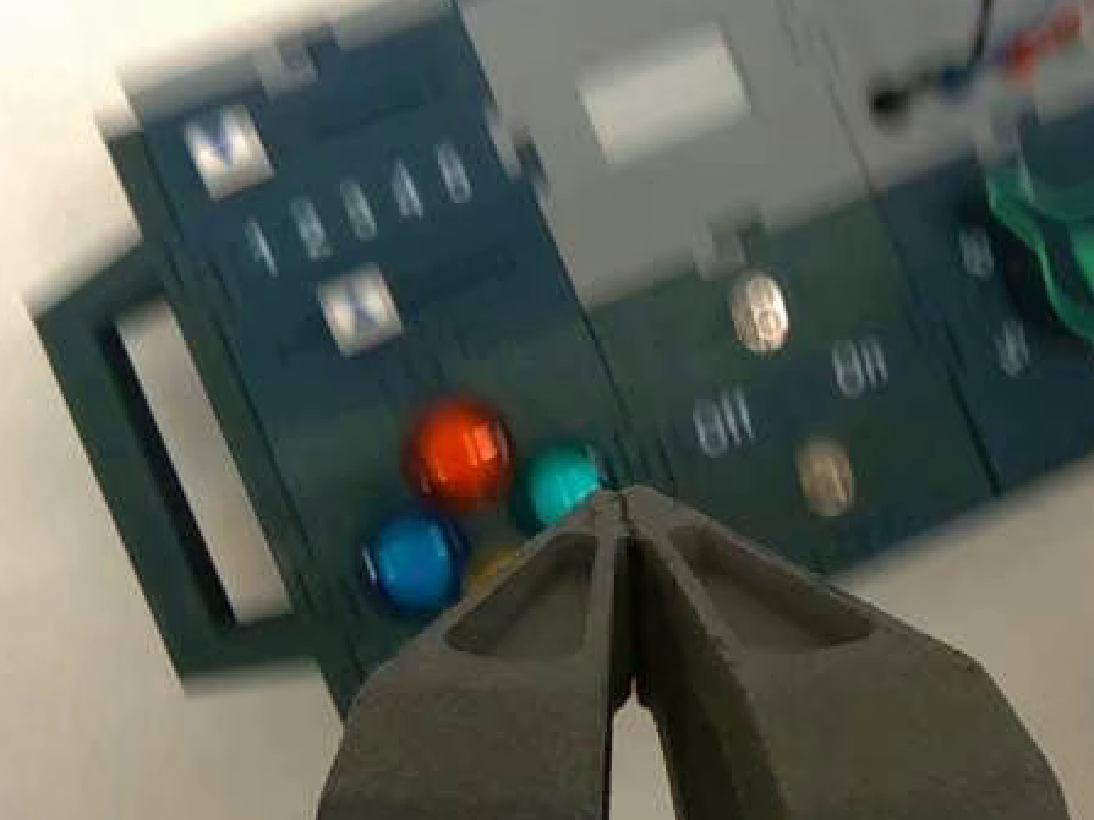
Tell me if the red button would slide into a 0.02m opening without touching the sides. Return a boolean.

false

